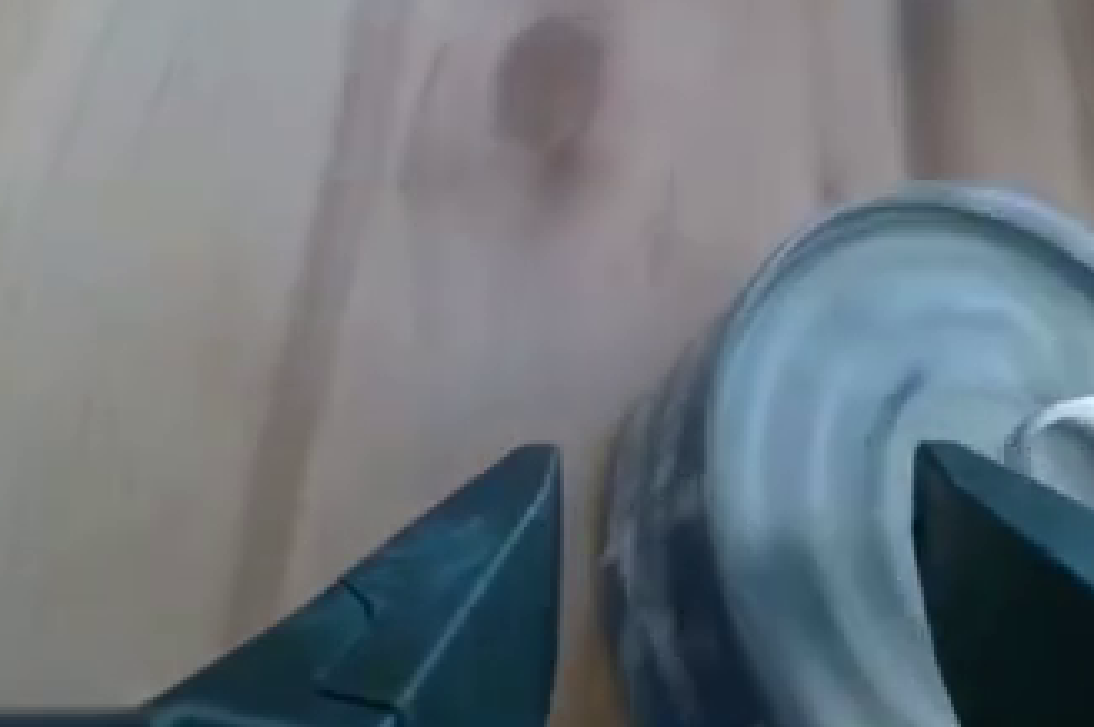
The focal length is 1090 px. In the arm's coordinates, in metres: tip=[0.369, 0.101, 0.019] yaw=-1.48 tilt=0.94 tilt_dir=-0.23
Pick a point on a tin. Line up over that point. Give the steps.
Tin: at (835, 501)
Spot straight below the gripper: (737, 503)
Error right in the image ~ 0.012 m
Error up in the image ~ 0.002 m
Image right, in the arm's axes = (cos(yaw), sin(yaw)) = (cos(-1.48), sin(-1.48)) = (0.091, -0.996)
Image up, in the arm's axes = (-sin(yaw), cos(yaw)) = (0.996, 0.091)
Move = error right * image right + error up * image up = 0.012 * (0.091, -0.996) + 0.002 * (0.996, 0.091) = (0.003, -0.012) m
Target = tip + move = (0.369, 0.101) + (0.003, -0.012) = (0.372, 0.089) m
Length of the move = sqrt(0.003**2 + (-0.012)**2) = 0.012 m
Lined up before moving (within 0.02 m)? 0.012 < 0.02, so yes
